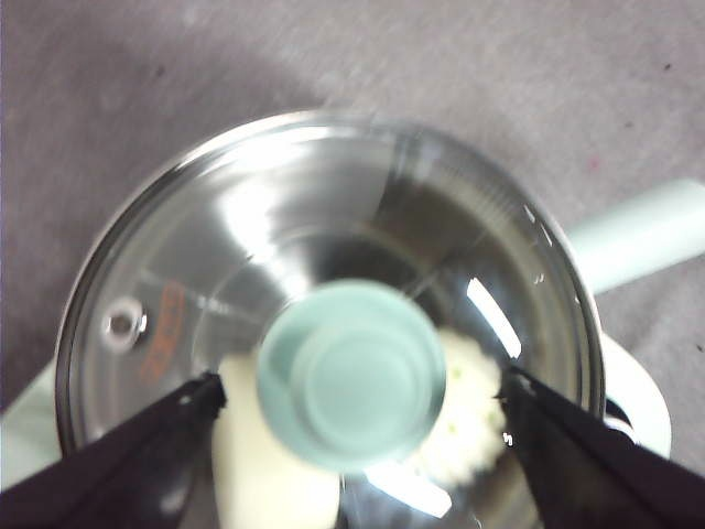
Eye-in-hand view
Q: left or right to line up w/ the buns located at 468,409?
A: Right!
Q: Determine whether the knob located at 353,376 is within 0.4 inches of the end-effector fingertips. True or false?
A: False
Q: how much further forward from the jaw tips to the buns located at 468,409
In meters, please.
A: Looks like 0.040 meters.
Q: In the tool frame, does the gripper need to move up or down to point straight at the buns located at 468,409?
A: Go down.
